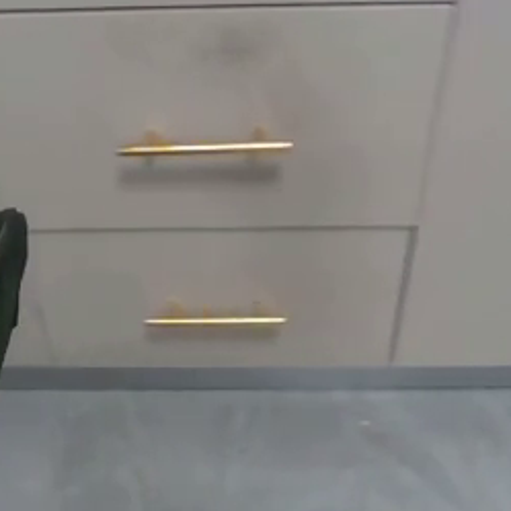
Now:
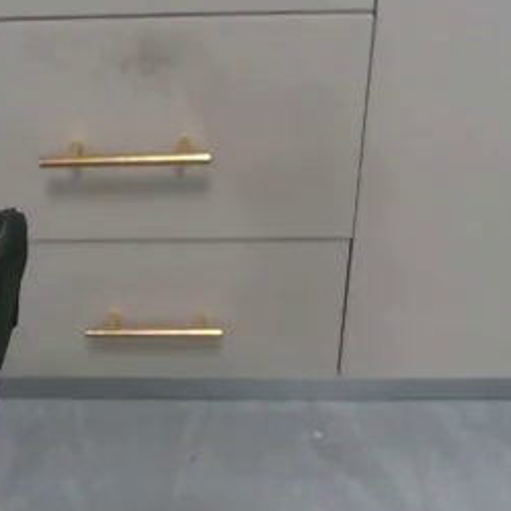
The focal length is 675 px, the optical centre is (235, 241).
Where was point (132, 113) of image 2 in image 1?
[207, 103]
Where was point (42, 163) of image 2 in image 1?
[118, 151]
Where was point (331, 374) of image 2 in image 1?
[385, 363]
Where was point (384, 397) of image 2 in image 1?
[431, 387]
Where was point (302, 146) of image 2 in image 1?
[372, 137]
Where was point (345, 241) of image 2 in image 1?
[408, 230]
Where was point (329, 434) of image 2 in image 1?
[379, 423]
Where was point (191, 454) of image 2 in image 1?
[244, 442]
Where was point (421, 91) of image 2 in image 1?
[493, 83]
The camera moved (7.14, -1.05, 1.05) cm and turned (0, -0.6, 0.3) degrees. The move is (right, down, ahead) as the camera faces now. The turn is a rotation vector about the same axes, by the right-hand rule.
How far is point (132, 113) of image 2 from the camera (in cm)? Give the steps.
In image 1: (207, 103)
Lens distortion: small
With the camera's turn undone = (207, 103) rotated by (0, 0.6, -0.3) degrees = (213, 103)
Disparity in x = 213 - 132 = 81 px
Pixels from centre = 213 - 235 = -22 px
Depth = (focal length * move right - pixels from centre * move ahead) / disparity = (675 * 7.14 - (-22) * 1.05) / 81 = (4819.5 - (-23.1)) / 81 = 4842.6 / 81 = 59.8 cm
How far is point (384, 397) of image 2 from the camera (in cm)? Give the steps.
In image 1: (431, 387)
Lens distortion: small
With the camera's turn undone = (431, 387) rotated by (0, 0.6, -0.3) degrees = (439, 386)
Disparity in x = 439 - 384 = 55 px
Pixels from centre = 439 - 235 = 204 px
Depth = (focal length * move right - pixels from centre * move ahead) / disparity = (675 * 7.14 - 204 * 1.05) / 55 = (4819.5 - 214.2) / 55 = 4605.3 / 55 = 83.7 cm
